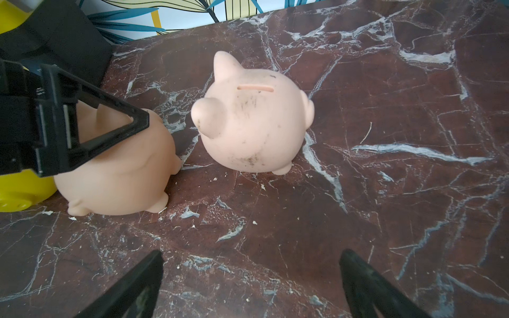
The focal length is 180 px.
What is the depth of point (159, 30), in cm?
46.8
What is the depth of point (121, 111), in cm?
16.4
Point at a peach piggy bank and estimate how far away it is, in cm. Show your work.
Pixel: (253, 114)
Opposite edges: (203, 98), (302, 142)
Span in the image = sqrt((302 - 203)**2 + (142 - 98)**2) = 108 px
Actual span ~ 9.9 cm
Depth = focal length * actual span / span in the image = 180 * 9.9 / 108 = 16.5 cm
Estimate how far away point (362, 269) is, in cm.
7.7
